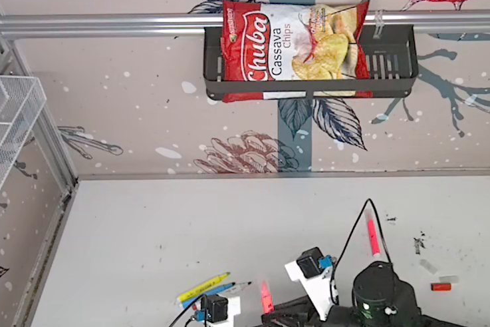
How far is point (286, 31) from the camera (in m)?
0.88
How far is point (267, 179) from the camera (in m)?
1.28
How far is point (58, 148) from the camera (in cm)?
120.7
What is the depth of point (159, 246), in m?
1.10
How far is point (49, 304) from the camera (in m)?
1.02
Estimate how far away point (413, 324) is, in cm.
59.9
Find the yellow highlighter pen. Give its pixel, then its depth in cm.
(213, 281), 102.4 cm
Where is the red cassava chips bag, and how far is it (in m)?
(260, 40), 0.891 m
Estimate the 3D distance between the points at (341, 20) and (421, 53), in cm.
25.7
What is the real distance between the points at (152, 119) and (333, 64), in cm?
48.4
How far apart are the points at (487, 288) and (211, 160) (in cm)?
71.8
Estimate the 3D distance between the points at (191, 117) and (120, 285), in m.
0.42
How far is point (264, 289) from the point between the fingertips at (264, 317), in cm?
5.2
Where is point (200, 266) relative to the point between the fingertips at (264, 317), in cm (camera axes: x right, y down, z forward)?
-14.7, -4.1, 33.3
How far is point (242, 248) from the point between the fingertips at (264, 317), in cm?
37.5
